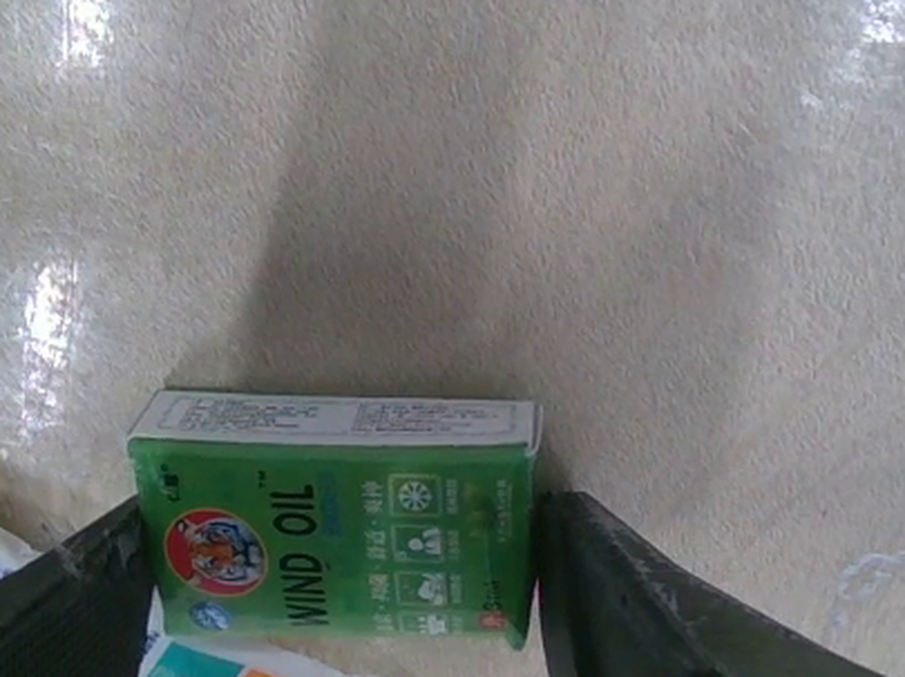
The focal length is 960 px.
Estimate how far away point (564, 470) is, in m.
0.148
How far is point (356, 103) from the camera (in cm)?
12.5
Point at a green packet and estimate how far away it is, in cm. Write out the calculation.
Position in the image: (338, 506)
Opposite edges: (141, 509), (527, 524)
Span in pixels = sqrt((527 - 141)^2 + (524 - 509)^2) = 386 px
Physical span ≈ 5.4 cm
Distance from the camera = focal length * physical span / span in pixels = 960 * 5.4 / 386 = 13.4 cm
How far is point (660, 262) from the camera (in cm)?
13.2
